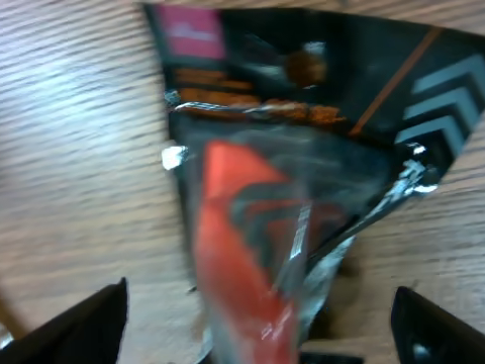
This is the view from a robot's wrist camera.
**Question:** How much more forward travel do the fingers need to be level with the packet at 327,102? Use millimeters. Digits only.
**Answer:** 9

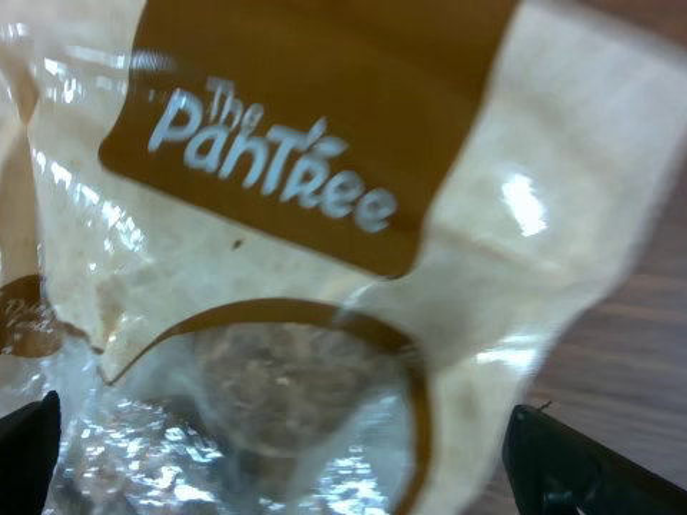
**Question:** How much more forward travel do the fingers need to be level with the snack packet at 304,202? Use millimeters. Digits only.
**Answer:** 35

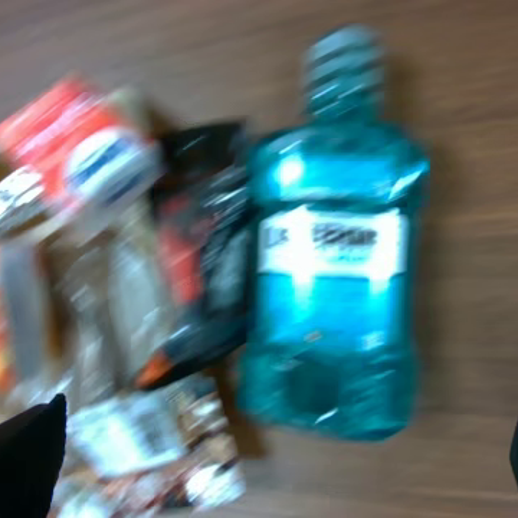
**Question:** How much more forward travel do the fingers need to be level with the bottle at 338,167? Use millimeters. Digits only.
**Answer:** 118

